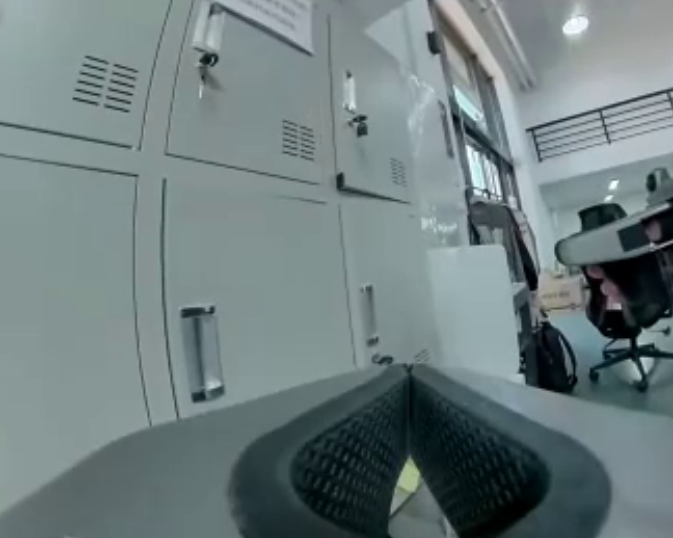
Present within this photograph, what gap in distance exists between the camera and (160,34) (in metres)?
0.344

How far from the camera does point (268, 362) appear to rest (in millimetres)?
445

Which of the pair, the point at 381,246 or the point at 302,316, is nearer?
the point at 302,316

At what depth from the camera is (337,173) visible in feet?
1.872

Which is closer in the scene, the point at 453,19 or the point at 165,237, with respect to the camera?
the point at 165,237

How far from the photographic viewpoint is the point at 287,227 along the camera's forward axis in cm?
48.8

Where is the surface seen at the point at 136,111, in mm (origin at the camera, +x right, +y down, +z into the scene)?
(-252, -179, 334)

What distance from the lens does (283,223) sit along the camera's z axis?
48.2cm

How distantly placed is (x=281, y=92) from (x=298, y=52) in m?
0.110

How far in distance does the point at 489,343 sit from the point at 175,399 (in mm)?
852

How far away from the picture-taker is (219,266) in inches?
16.03

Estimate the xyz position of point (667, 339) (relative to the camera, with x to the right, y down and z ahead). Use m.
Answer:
(2.694, 0.742, 1.750)

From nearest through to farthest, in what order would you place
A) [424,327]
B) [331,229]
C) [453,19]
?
[331,229], [424,327], [453,19]

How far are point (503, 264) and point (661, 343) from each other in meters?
2.165

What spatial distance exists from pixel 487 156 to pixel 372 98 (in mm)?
4256

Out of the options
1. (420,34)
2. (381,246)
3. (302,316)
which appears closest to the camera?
(302,316)

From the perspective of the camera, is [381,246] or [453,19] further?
[453,19]

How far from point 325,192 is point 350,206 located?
64mm

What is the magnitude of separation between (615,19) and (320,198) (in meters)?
8.435

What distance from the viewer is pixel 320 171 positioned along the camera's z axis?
0.543 m

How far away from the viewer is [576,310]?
385.6cm

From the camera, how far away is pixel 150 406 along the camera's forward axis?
33.6 centimetres

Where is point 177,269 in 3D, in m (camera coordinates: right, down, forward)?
(-0.189, 0.004, 0.371)
